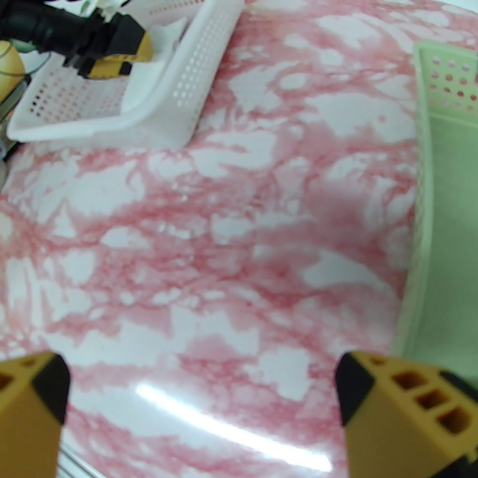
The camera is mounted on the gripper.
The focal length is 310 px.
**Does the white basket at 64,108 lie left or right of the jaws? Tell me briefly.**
The white basket at 64,108 lies to the gripper's left.

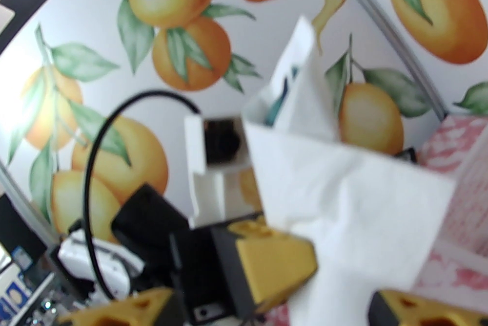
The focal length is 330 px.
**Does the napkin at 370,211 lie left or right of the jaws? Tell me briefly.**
The napkin at 370,211 lies to the gripper's right.

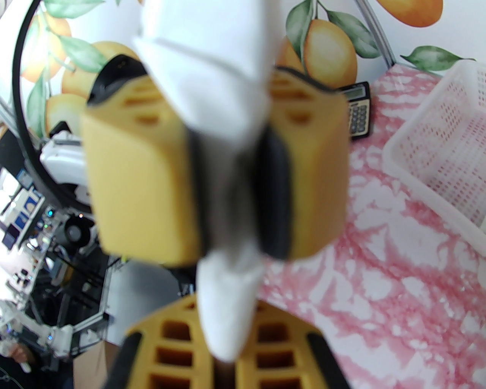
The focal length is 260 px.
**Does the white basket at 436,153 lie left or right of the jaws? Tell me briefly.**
The white basket at 436,153 lies to the gripper's right.

